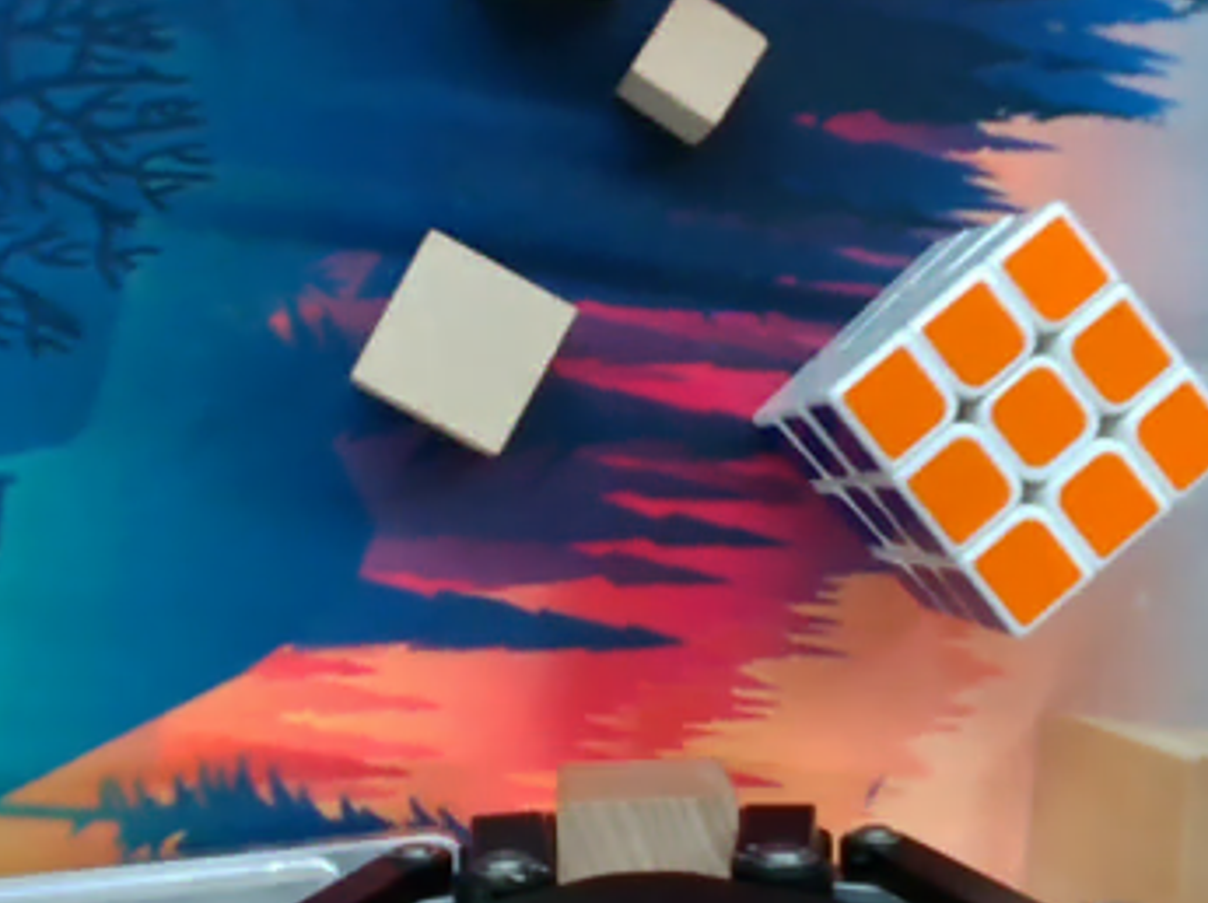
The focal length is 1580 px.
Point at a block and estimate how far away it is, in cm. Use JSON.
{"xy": [467, 341], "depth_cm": 28.2}
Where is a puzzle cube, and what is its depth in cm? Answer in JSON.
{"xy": [1003, 421], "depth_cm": 27.3}
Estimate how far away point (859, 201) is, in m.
0.327
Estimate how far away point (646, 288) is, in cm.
31.8
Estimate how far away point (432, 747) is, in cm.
30.8
